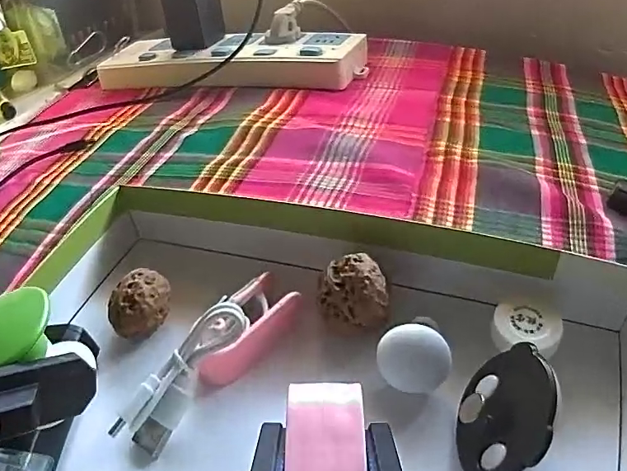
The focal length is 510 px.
Edge to edge, the grey ball located at x=412, y=355 spans 0.026 m.
Given the pink clip located at x=325, y=468 and the black disc located at x=507, y=425, the farther one from the lens is the black disc.
The distance between the camera and the power strip located at x=239, y=68 comes out to 0.380 m.
